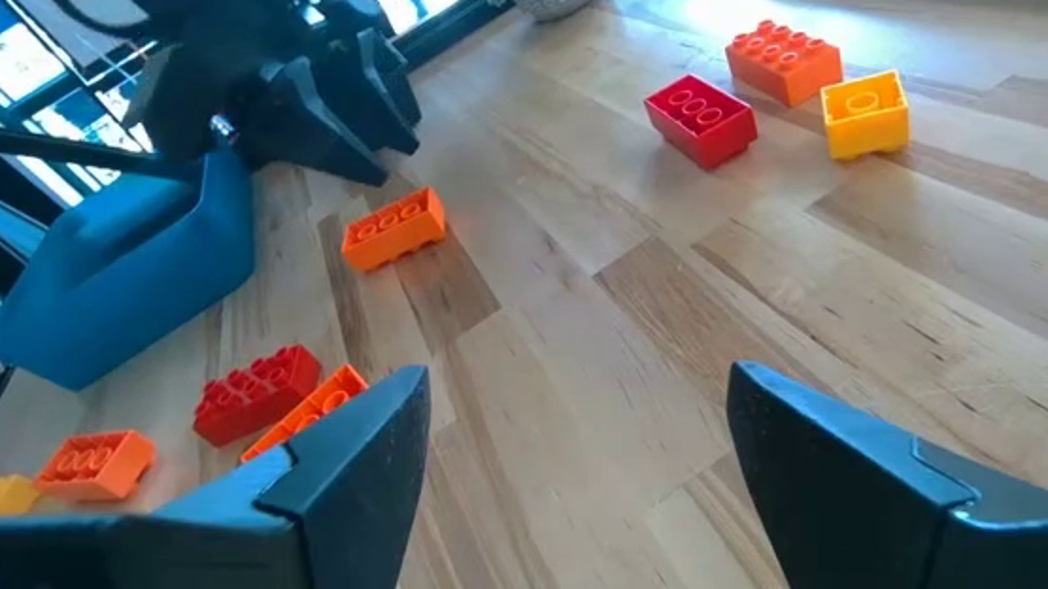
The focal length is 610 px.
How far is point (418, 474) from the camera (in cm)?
9.5
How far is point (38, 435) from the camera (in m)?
0.44
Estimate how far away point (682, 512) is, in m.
0.20
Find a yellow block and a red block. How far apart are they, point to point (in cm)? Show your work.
Yellow block: at (865, 110), depth: about 26.9 cm
Red block: at (701, 117), depth: about 32.4 cm
Gap in the image plane: about 5.9 cm
Depth gap = 32.4 - 26.9 = 5.5 cm
Straight-line distance = sqrt(gap in the image plane^2 + depth gap^2) = sqrt(5.9^2 + 5.5^2) = 8.1 cm
